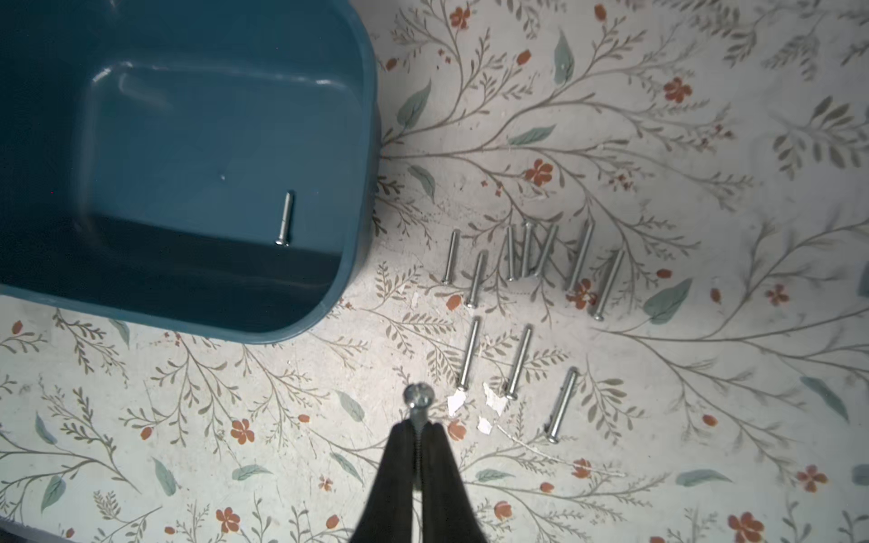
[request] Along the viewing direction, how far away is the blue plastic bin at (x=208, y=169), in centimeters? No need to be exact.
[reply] 21 cm
